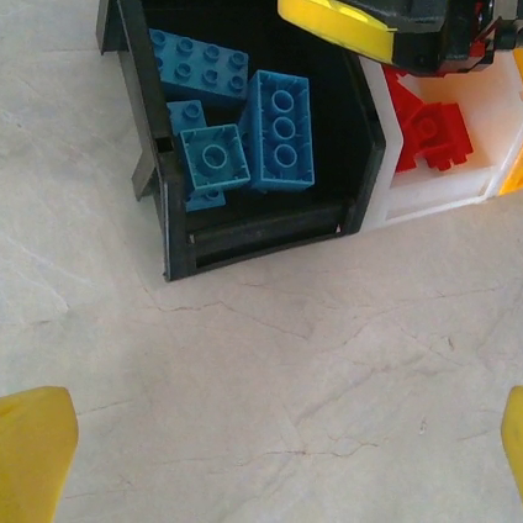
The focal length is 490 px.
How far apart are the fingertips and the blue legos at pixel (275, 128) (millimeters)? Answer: ~204 mm
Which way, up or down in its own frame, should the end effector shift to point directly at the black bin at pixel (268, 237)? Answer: down
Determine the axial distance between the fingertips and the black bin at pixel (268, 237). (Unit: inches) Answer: ~6.7 in
